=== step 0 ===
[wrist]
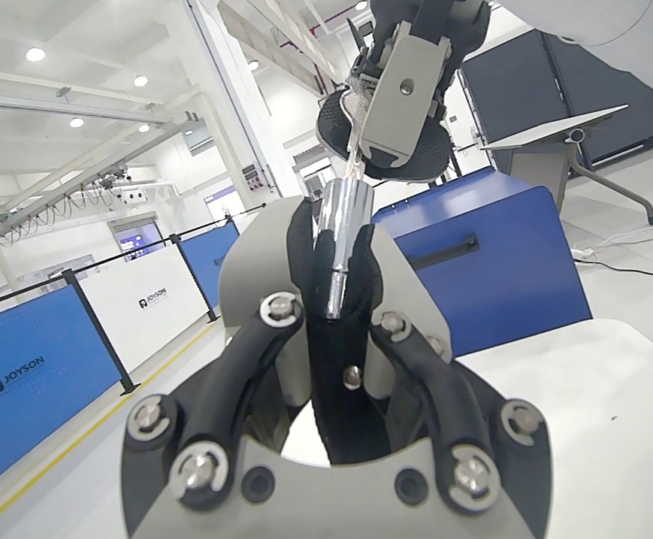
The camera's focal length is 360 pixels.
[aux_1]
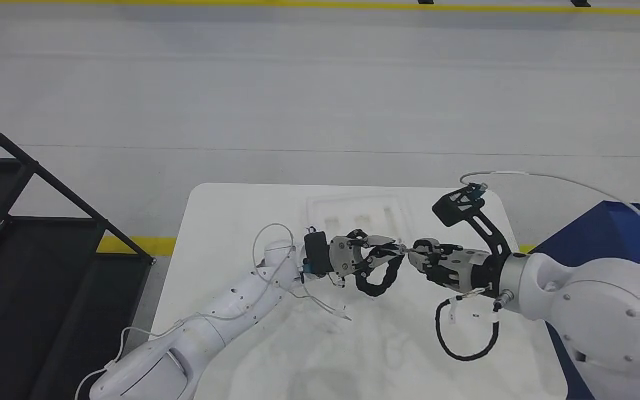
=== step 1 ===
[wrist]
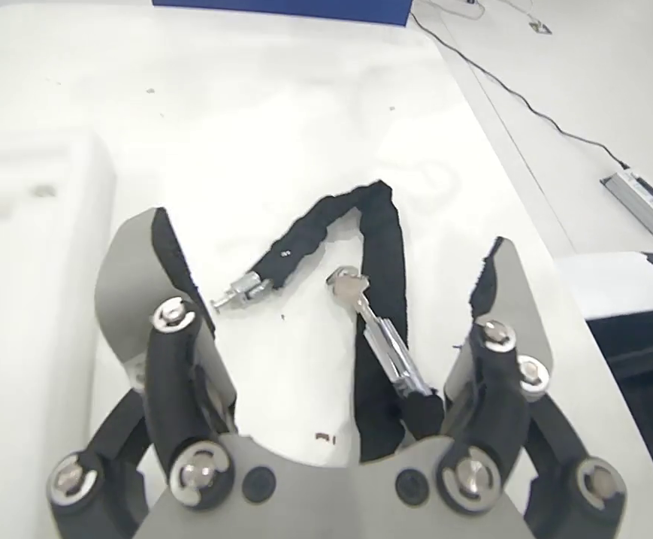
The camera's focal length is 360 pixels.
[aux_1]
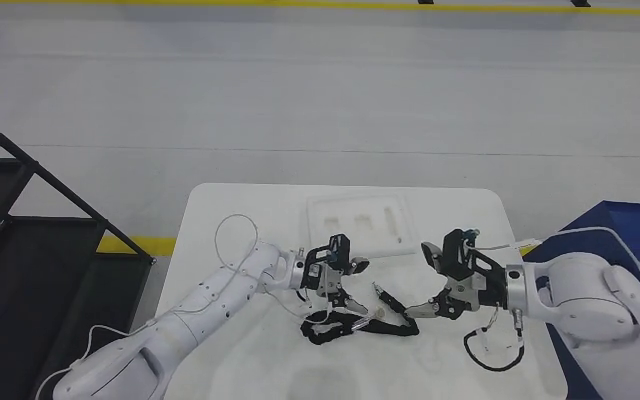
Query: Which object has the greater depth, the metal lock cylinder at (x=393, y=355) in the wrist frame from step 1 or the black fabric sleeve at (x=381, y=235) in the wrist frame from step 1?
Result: The black fabric sleeve.
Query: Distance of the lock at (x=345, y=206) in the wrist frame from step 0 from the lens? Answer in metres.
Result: About 0.12 m.
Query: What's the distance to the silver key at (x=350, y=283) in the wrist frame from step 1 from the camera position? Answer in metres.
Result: About 0.25 m.
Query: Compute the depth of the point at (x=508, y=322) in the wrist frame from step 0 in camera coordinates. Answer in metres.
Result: About 0.63 m.
